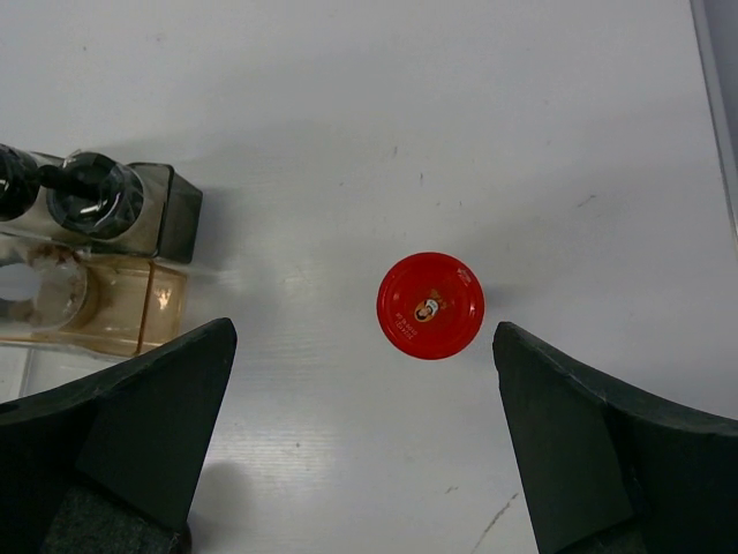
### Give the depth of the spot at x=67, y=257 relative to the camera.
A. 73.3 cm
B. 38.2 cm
B.

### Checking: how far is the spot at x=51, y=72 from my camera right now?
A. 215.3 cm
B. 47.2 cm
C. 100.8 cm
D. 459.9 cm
B.

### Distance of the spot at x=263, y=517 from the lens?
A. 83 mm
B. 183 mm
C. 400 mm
C.

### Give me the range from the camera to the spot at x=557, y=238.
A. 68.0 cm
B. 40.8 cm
B.

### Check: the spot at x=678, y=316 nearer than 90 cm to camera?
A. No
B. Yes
B.

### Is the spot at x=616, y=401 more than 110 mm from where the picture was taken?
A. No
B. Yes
A.

